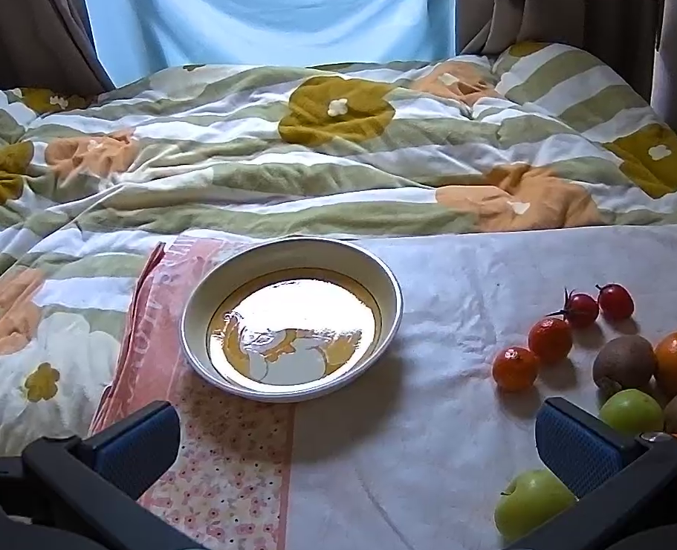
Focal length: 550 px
* **the spot at pixel (41, 201) z-depth:** 1080mm
* **closer: the spot at pixel (264, 54) or the spot at pixel (353, 123):** The spot at pixel (353, 123)
* **the spot at pixel (629, 286) vs the spot at pixel (207, 206) closest:** The spot at pixel (629, 286)
* **further back: the spot at pixel (132, 547) or the spot at pixel (631, 223):** The spot at pixel (631, 223)
* **the spot at pixel (132, 547) to the spot at pixel (353, 123) dist:** 1114mm
* **the spot at pixel (631, 223)–the spot at pixel (207, 206) distance:** 769mm
* **spatial distance the spot at pixel (41, 201) to the spot at pixel (629, 286):** 1115mm
